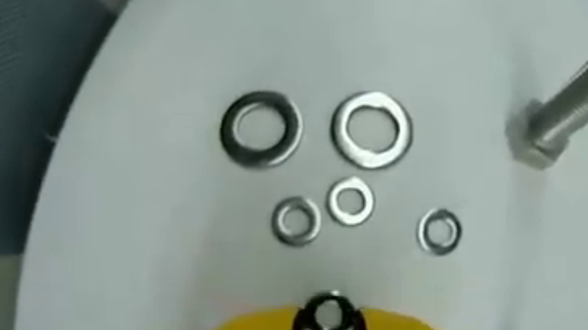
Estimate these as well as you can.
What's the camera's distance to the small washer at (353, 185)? Looks like 0.138 m.
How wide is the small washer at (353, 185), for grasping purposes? Something like 0.018 m.
